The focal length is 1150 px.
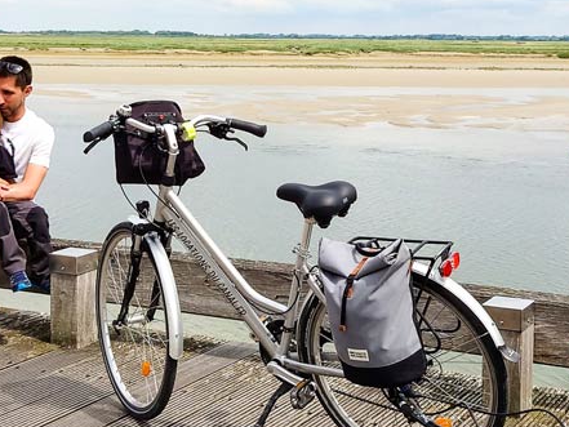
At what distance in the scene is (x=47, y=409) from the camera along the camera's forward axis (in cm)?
499

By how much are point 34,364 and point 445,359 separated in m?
2.42

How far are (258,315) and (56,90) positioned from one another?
5002cm

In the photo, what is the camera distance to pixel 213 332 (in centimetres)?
921

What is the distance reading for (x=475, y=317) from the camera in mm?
3770

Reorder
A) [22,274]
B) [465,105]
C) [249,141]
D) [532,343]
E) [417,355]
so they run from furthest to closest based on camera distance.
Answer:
1. [465,105]
2. [249,141]
3. [22,274]
4. [532,343]
5. [417,355]

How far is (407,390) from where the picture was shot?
3.90m

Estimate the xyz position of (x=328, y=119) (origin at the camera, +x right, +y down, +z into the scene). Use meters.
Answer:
(1.52, -3.25, 39.59)

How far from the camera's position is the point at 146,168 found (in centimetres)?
459

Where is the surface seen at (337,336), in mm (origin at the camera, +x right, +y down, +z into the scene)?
(169, 392, 3646)

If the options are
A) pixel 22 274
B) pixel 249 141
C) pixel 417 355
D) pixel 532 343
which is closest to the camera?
pixel 417 355

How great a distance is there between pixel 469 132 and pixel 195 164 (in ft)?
107

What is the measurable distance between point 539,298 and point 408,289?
1.47 meters

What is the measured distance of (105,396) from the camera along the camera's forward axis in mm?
5190

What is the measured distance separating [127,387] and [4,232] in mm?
1411

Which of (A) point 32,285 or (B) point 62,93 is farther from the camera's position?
(B) point 62,93

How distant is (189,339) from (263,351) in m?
1.80

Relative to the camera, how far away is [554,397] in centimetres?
502

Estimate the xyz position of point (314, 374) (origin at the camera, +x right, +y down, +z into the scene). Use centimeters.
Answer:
(11, 59, 416)

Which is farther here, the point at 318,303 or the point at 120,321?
the point at 120,321

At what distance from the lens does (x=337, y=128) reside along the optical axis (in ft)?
119

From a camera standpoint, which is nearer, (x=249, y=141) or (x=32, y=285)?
(x=32, y=285)

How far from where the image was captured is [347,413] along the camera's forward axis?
4.51 metres
